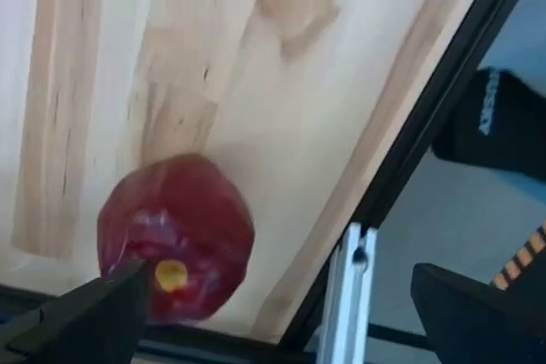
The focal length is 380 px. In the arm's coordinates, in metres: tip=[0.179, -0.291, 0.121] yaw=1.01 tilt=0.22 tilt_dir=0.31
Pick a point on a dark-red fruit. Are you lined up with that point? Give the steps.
Dark-red fruit: at (177, 236)
Spot straight below the gripper: (233, 152)
Error right in the image ≈ -0.032 m
Error up in the image ≈ -0.008 m
Image right, in the arm's axes = (cos(yaw), sin(yaw)) = (cos(1.01), sin(1.01)) = (0.532, 0.847)
Image up, in the arm's axes = (-sin(yaw), cos(yaw)) = (-0.847, 0.532)
Move = error right · image right + error up · image up = -0.032 · (0.532, 0.847) + (-0.008) · (-0.847, 0.532) = (-0.010, -0.031) m
Target = tip + move = (0.179, -0.291) + (-0.010, -0.031) = (0.169, -0.322) m
Distance to move = √((-0.010)² + (-0.031)²) = 0.033 m
Lined up (within 0.02 m)? 0.033 ≥ 0.02, so no
